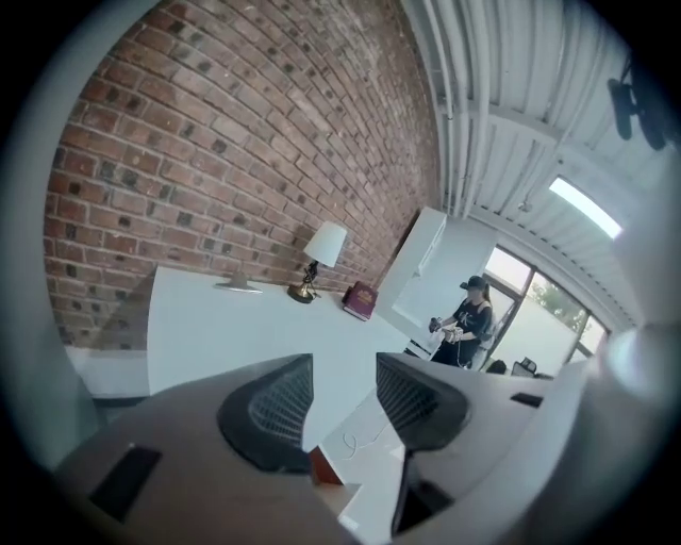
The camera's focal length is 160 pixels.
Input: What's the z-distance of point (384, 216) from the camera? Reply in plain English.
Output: Close to 118.8 cm.
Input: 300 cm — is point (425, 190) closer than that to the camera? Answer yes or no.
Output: Yes.
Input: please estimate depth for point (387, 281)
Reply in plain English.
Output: I'd say 165.2 cm.
